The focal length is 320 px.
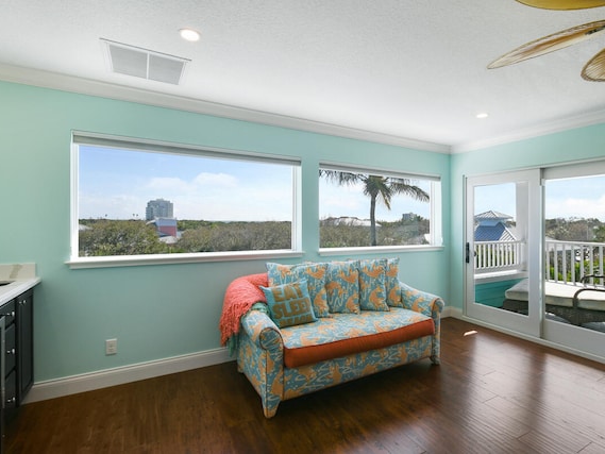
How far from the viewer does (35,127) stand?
2539mm

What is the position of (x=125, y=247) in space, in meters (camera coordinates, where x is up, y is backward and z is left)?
(-0.18, -2.96, 1.60)

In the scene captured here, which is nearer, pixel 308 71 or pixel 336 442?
pixel 336 442

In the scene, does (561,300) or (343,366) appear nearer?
(343,366)

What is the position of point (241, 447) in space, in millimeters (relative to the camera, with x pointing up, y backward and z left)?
(-1354, -1970, 369)

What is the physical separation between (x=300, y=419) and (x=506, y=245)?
11.0 ft

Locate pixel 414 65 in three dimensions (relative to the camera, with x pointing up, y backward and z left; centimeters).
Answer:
(116, -225, -81)

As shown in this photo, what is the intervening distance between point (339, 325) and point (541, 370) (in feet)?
6.59

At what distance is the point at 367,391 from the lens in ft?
8.50

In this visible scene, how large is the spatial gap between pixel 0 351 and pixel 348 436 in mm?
2076

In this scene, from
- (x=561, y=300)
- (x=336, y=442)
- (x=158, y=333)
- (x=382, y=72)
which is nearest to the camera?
(x=336, y=442)

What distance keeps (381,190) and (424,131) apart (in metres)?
0.92

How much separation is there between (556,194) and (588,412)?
7.45 feet

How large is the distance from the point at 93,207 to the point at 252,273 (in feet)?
5.02

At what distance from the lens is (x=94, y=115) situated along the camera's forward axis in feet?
8.85

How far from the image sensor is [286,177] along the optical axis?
3618mm

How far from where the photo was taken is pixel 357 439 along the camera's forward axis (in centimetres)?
201

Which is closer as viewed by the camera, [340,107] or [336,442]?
[336,442]

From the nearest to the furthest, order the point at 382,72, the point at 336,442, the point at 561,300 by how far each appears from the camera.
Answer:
1. the point at 336,442
2. the point at 382,72
3. the point at 561,300

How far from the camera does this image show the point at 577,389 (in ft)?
8.32

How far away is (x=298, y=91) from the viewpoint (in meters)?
2.77

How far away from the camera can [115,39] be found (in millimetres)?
2051

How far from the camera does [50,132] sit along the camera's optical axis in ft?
8.46
